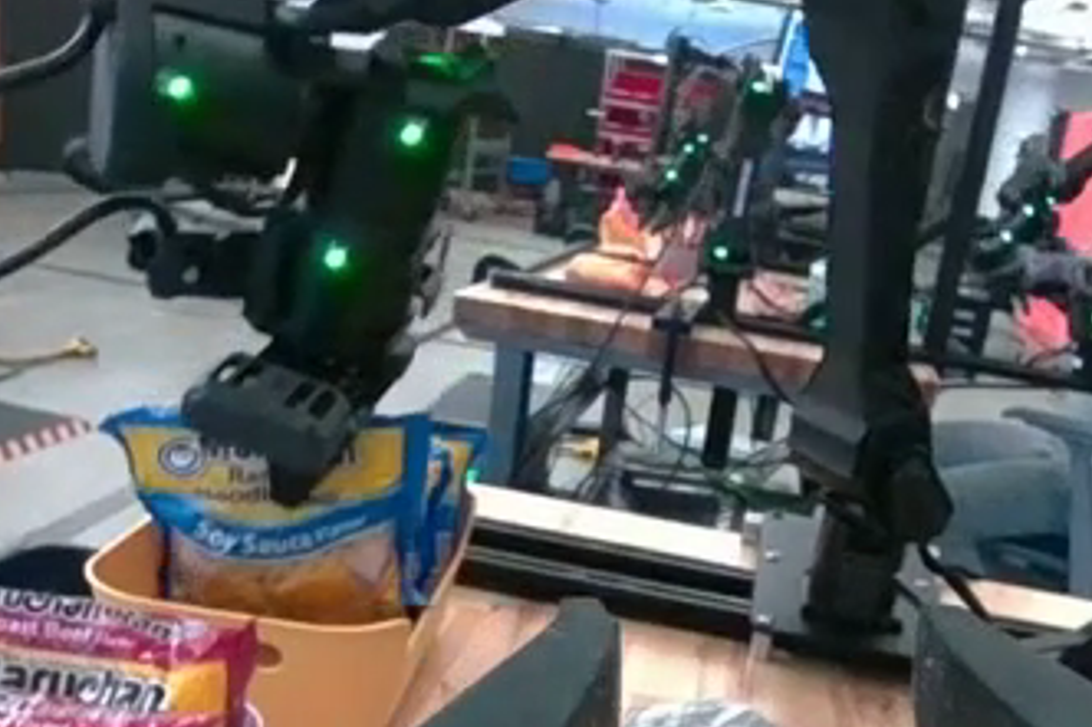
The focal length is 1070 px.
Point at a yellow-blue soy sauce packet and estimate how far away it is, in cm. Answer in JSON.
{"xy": [317, 560], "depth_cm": 49.9}
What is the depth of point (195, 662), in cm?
34.6
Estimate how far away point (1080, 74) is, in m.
4.721
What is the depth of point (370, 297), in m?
0.431
